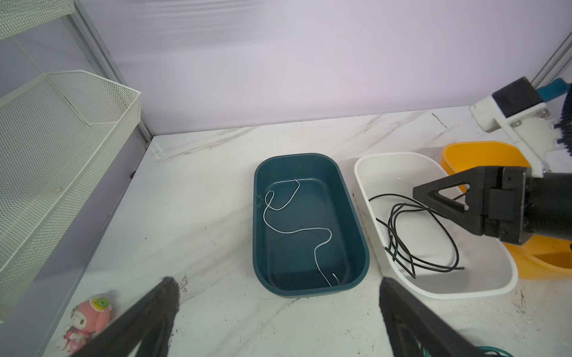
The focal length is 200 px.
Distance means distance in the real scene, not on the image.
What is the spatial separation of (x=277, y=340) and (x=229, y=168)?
1.103 feet

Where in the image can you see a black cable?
(418,235)

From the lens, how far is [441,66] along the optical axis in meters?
0.556

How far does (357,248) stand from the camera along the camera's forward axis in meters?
0.303

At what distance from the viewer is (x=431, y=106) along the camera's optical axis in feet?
2.103

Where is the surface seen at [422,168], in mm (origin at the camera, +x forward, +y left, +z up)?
(401, -283, 13)

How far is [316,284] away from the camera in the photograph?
1.028ft

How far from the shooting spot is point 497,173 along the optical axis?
194 mm

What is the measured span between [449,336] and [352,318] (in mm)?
270

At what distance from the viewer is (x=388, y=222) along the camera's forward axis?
36.9 cm

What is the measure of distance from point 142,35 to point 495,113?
2.093 feet

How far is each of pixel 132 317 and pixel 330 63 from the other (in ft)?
1.935

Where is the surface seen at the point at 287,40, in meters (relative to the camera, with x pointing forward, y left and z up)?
(0.485, -0.017, 0.305)

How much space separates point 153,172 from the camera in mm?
497

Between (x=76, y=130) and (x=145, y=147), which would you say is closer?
(x=76, y=130)

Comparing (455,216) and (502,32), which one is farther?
(502,32)

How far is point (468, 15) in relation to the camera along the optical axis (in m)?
0.478

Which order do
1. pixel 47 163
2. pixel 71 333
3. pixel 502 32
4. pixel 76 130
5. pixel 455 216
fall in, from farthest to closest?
pixel 502 32 → pixel 76 130 → pixel 47 163 → pixel 71 333 → pixel 455 216
